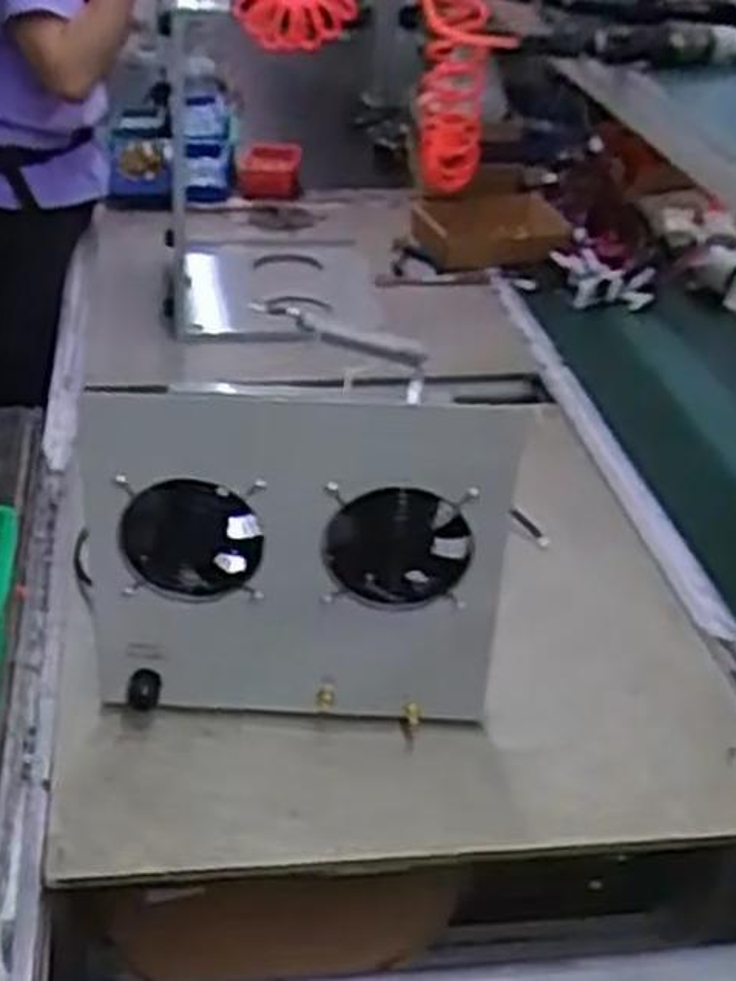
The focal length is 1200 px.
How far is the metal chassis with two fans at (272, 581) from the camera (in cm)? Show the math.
Edges: (72, 558), (503, 558)
Physical size ~ 34.1 cm
Apparent size = 503 - 72 = 431 px
Depth = focal length * physical size / apparent size = 1200 * 34.1 / 431 = 94.9 cm
